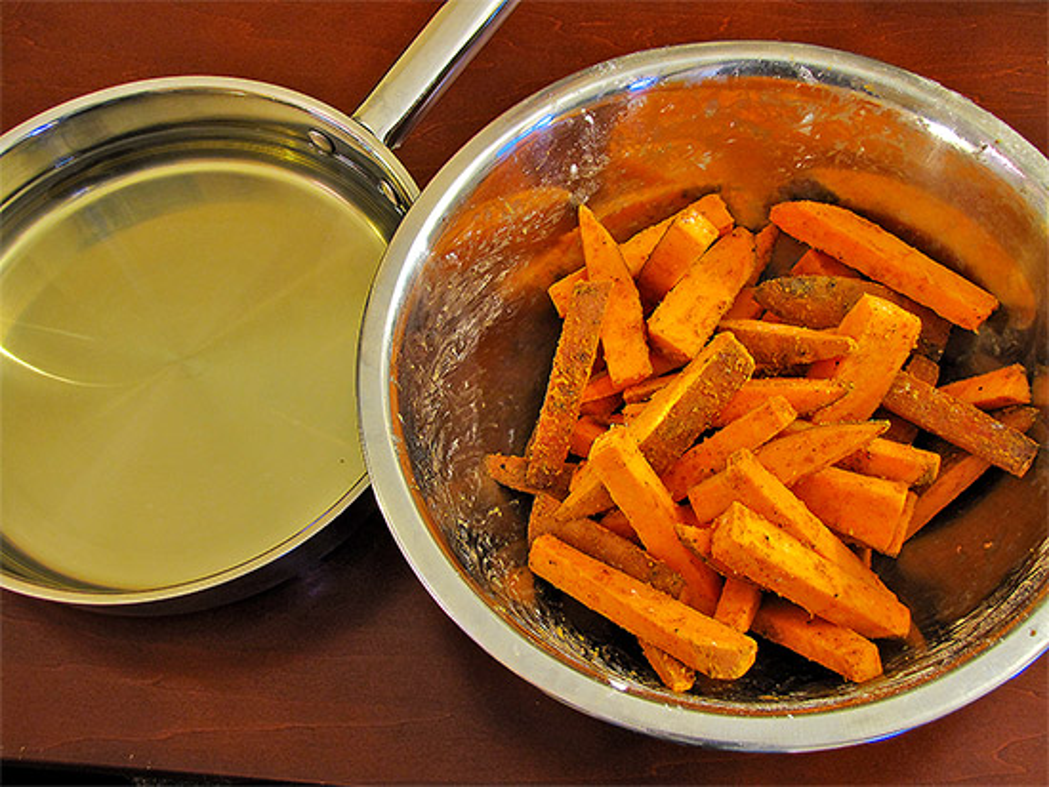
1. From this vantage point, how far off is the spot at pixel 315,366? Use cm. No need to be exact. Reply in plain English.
The spot at pixel 315,366 has a depth from the camera of 62 centimetres.
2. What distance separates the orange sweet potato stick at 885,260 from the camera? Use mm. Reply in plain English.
The distance from the camera to the orange sweet potato stick at 885,260 is 556 millimetres.
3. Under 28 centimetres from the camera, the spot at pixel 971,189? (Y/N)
N.
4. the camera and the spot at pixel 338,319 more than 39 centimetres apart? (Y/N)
Y.
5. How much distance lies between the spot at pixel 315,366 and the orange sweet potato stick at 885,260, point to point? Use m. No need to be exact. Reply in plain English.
Between the spot at pixel 315,366 and the orange sweet potato stick at 885,260, the distance is 0.24 metres.
